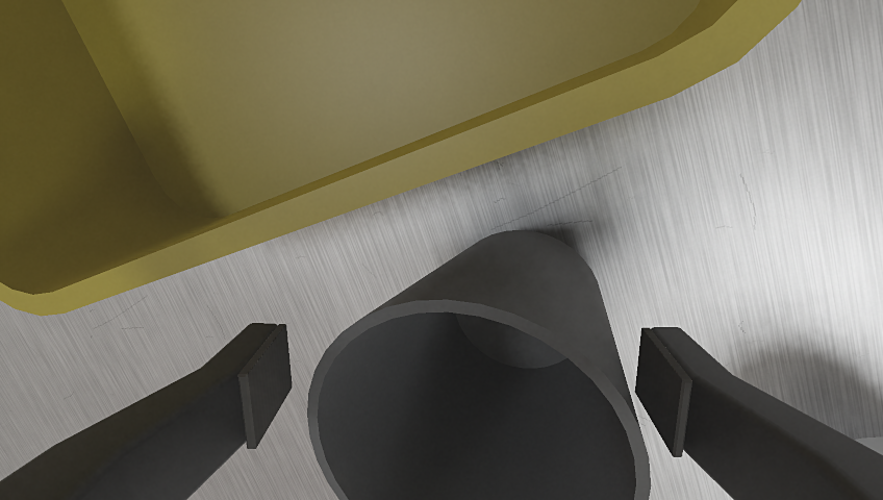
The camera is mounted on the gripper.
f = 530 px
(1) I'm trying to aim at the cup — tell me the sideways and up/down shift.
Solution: right: 1cm, then down: 3cm
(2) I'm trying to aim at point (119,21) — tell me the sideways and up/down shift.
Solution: left: 14cm, then up: 10cm
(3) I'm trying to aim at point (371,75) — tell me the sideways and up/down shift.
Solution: left: 3cm, then up: 8cm
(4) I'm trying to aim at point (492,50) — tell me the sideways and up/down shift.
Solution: right: 1cm, then up: 9cm
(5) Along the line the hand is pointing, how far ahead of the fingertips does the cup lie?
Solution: approx. 4cm
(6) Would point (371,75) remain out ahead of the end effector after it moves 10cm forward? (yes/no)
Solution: no
